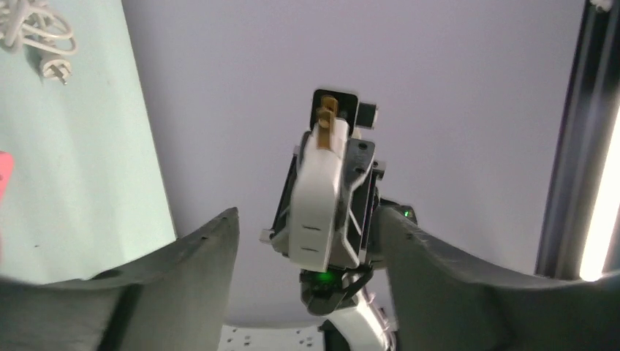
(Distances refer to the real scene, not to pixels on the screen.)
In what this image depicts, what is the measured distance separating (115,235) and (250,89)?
394mm

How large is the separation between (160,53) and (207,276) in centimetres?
70.9

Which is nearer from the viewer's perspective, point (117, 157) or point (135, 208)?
point (117, 157)

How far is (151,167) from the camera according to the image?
0.676 meters

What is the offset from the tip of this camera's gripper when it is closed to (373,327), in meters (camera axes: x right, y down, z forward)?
(0.090, 0.201, 0.305)

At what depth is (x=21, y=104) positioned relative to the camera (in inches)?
15.01

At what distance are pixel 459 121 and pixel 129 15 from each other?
750 mm

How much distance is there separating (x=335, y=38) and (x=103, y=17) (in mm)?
436

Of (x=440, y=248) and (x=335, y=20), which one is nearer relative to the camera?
(x=440, y=248)

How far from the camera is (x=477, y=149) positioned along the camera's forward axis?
0.756 m

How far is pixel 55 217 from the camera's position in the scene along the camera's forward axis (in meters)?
0.419

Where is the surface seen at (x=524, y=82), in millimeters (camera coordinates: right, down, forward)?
(482, -211, 708)

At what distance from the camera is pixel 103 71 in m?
0.538

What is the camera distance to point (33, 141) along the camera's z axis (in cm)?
39.4

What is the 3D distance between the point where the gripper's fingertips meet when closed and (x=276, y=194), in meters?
0.643

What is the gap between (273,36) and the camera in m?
0.669

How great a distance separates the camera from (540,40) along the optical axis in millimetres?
681

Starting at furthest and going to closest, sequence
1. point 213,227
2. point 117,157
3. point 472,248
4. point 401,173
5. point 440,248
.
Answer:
point 472,248
point 401,173
point 117,157
point 213,227
point 440,248

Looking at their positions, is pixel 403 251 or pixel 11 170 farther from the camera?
pixel 11 170

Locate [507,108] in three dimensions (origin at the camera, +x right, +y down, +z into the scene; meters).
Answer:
(0.452, -0.156, 0.725)

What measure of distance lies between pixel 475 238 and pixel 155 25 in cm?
92.4

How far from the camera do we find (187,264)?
3.35 inches

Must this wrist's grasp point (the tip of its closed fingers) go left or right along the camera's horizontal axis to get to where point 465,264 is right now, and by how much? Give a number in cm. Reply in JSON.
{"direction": "right", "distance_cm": 4.1}

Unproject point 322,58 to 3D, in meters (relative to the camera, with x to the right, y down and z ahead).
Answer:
(0.023, -0.255, 0.685)

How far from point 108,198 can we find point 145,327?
1.835 feet

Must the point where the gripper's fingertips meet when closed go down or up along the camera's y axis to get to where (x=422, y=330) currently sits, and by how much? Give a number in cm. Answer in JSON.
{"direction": "down", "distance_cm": 2.6}

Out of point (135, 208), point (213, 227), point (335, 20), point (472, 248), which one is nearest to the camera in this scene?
point (213, 227)
